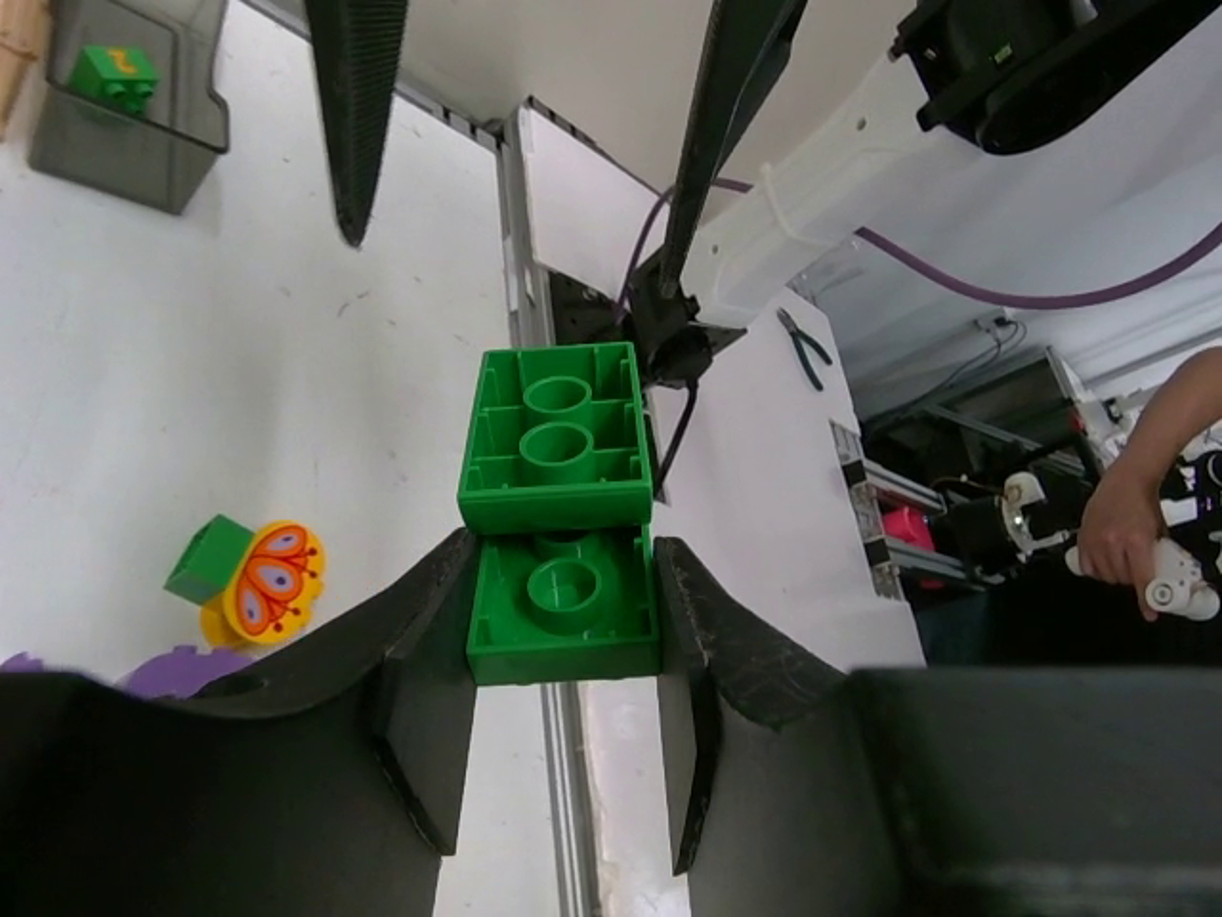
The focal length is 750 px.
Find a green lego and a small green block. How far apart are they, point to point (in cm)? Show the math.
Green lego: at (558, 447), depth: about 14.1 cm
Small green block: at (566, 612), depth: about 12.8 cm
Gap in the image plane: about 2.8 cm
Depth gap = 14.1 - 12.8 = 1.3 cm
Straight-line distance = sqrt(gap in the image plane^2 + depth gap^2) = sqrt(2.8^2 + 1.3^2) = 3.1 cm
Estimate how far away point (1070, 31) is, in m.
0.333
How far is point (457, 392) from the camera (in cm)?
53.4
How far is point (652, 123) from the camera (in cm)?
78.3
